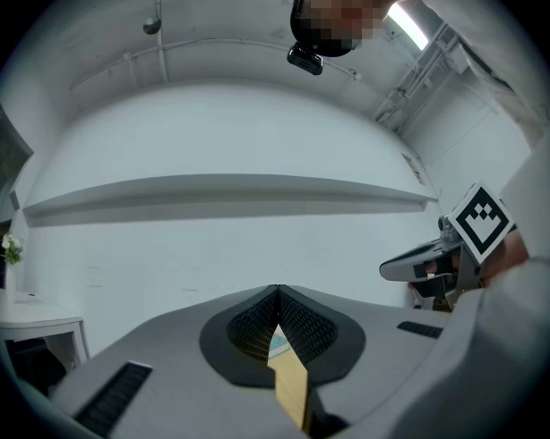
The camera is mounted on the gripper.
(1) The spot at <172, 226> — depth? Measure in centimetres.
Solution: Somewhere near 57.6 cm.
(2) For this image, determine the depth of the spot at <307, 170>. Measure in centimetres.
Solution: The spot at <307, 170> sits about 70.5 cm away.
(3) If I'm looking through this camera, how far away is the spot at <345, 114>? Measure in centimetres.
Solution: Estimated at 128.2 cm.
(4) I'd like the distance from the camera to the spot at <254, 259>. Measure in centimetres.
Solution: About 62.0 cm from the camera.
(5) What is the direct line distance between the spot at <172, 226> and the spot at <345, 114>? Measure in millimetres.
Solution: Just about 2022 mm.
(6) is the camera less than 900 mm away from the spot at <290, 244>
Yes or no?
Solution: Yes.
